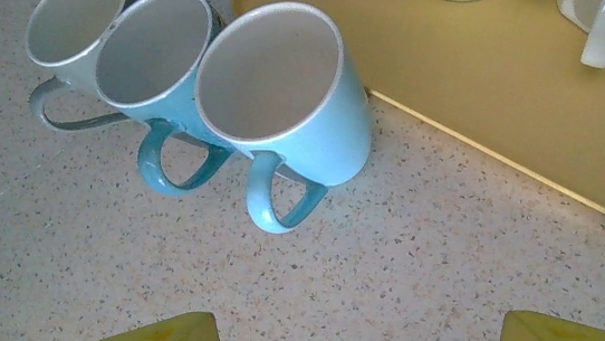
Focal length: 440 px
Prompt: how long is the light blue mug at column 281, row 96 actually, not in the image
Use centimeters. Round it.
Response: Probably 11 centimeters.

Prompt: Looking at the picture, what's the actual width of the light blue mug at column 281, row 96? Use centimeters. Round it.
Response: Around 7 centimeters, I'd say.

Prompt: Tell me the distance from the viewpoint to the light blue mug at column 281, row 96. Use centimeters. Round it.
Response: Close to 28 centimeters.

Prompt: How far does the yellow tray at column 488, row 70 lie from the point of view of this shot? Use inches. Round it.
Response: Roughly 12 inches from the viewpoint.

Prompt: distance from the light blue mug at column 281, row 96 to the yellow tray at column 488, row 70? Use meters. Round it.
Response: The distance is about 0.14 meters.

